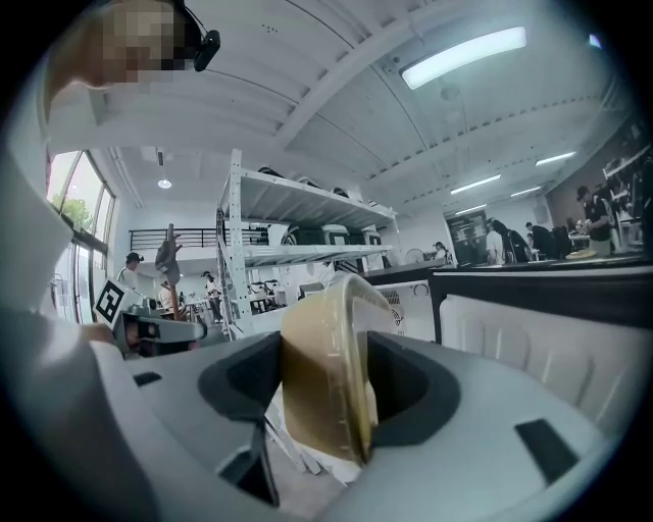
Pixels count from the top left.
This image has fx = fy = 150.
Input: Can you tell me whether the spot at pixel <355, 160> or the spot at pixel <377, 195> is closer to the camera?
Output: spot at pixel <355, 160>
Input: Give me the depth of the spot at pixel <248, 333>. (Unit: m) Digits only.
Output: 0.58
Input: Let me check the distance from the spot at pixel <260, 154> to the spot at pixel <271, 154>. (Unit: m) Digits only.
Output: 0.13
